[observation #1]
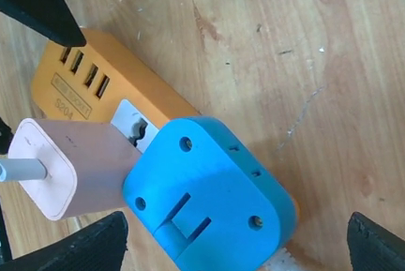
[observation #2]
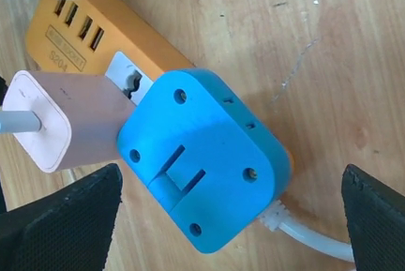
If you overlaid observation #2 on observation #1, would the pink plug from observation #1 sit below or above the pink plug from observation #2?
Below.
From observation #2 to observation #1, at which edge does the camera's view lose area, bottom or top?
Bottom.
